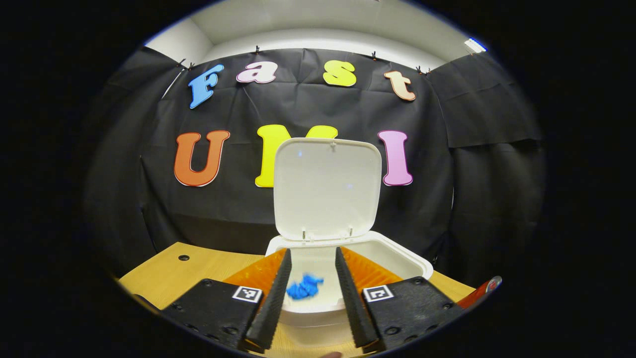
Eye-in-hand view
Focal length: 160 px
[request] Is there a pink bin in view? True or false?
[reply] False.
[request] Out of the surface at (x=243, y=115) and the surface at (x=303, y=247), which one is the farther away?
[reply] The surface at (x=243, y=115).
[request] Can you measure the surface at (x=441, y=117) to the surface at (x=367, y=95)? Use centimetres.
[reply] 44.0 centimeters.
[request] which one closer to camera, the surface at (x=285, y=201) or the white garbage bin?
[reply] The white garbage bin.
